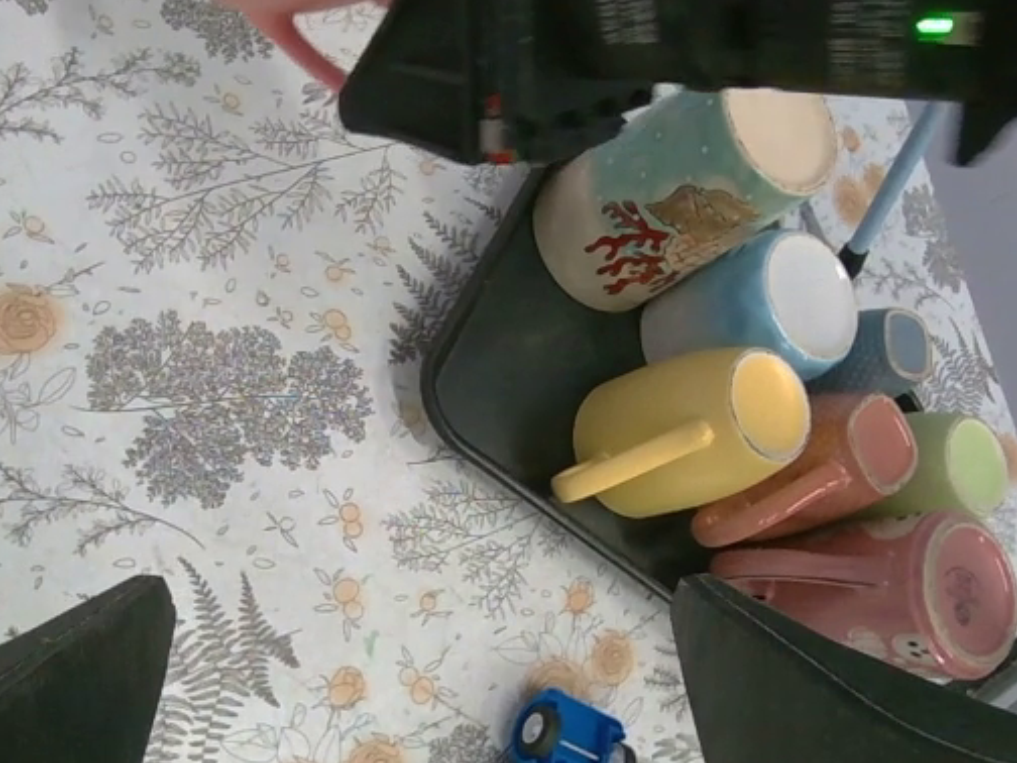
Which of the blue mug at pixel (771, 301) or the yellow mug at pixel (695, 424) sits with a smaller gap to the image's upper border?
the blue mug
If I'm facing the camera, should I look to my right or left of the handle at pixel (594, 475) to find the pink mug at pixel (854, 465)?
left
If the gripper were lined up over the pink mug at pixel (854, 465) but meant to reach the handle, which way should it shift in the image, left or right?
left
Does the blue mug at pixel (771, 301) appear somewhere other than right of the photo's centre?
no
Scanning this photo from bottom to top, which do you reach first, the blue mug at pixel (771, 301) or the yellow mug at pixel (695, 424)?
the yellow mug
